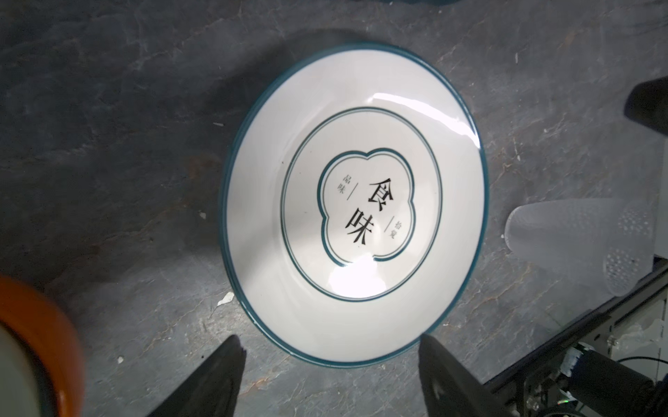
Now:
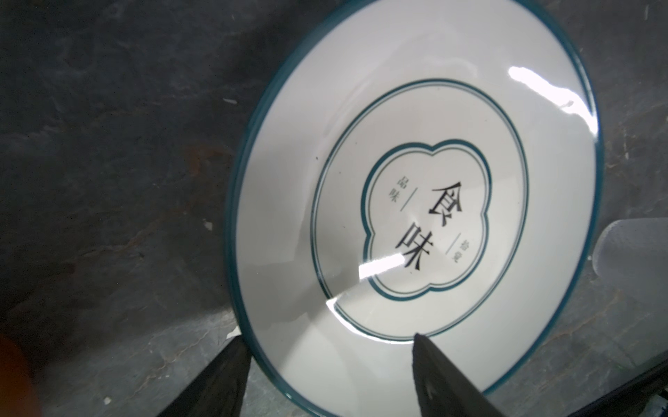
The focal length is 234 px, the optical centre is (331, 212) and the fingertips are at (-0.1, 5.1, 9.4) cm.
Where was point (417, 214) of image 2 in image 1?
[359, 202]
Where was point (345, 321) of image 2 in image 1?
[311, 285]
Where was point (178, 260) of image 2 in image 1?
[179, 242]
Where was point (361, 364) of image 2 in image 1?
[324, 317]
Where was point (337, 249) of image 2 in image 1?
[301, 229]
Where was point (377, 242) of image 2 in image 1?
[331, 224]
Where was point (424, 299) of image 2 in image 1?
[371, 267]
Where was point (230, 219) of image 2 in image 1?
[222, 208]
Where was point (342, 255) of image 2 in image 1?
[305, 234]
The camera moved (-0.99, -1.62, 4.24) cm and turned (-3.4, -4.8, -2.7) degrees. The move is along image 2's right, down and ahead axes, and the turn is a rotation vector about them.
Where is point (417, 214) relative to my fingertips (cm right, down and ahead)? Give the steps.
Same point in image 1: (359, 202)
Lens distortion: small
Without the rotation = (359, 202) rotated by (3.4, 4.8, 2.7) degrees = (380, 190)
Disparity in x = 380 − 417 = -37 px
Pixels from centre = 380 − 331 = 49 px
Depth = (focal length × move right − pixels from centre × move ahead) ÷ disparity = (234 × (-0.99) − 49 × 4.24) ÷ (-37) = (-231.66 − 207.76) ÷ (-37) = -439.42 ÷ (-37) = 11.9 cm
Right of the camera = (x − centre x) × depth ÷ focal length = (417 − 331) × 11.9 ÷ 234 = 4.4 cm
Down from the camera = (y − centre y) × depth ÷ focal length = (214 − 212) × 11.9 ÷ 234 = 0.1 cm
Offset = (right, down, depth) − fingertips = (4.4, 0.1, 11.9) − (-0.1, 5.1, 9.4) = (4.5, -5.0, 2.5) cm
Between the fingers? no
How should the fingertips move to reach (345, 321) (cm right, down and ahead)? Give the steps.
Same point in image 1: (311, 285)
Lens distortion: small
Without the rotation = (311, 285) rotated by (3.4, 4.8, 2.7) degrees = (328, 269)
Disparity in y = 269 − 321 = -52 px
Pixels from centre = 269 − 212 = 57 px
Depth = (focal length × move down − pixels from centre × move ahead) ÷ disparity = (234 × (-1.62) − 57 × 4.24) ÷ (-52) = (-379.08 − 241.68) ÷ (-52) = -620.76 ÷ (-52) = 11.9 cm
Right of the camera ≈ 0.8 cm
Down from the camera ≈ 5.2 cm
Offset = (right, down, depth) − fingertips = (0.8, 5.2, 11.9) − (-0.1, 5.1, 9.4) = (0.9, 0.1, 2.5) cm
Between the fingers? no
